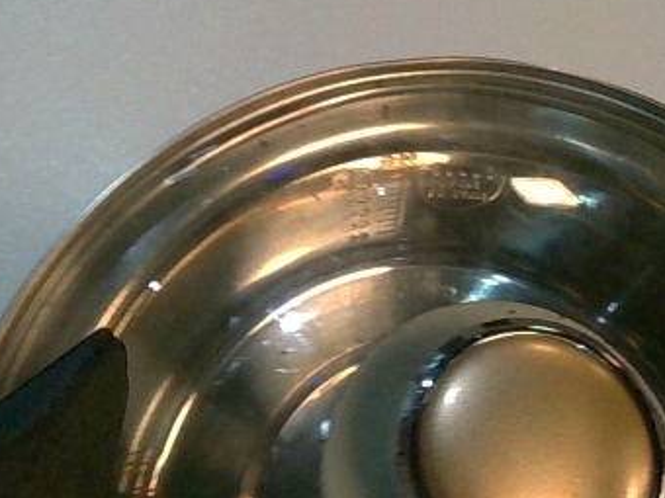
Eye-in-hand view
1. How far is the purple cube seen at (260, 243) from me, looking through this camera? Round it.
I can't answer that: there isn't a purple cube in the photo.
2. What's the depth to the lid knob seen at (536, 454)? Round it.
0.13 m
